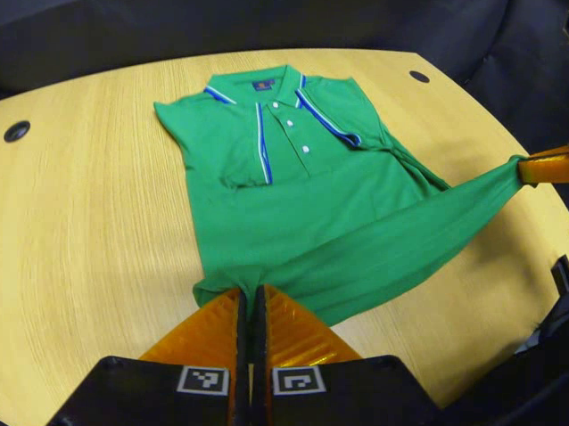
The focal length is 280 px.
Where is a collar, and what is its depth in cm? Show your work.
Position in the image: (229, 88)
Edge pixels: (209, 82), (302, 85)
Size in the image = √((302 − 209)² + (85 − 82)²) = 93 px
Physical size ≈ 15.2 cm
Depth = focal length × physical size ÷ size in the image = 280 × 15.2 ÷ 93 = 45.8 cm
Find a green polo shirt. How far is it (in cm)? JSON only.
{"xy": [313, 191], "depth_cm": 30.8}
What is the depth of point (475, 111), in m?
0.495
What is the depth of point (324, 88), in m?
0.451
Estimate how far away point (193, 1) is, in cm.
41.0
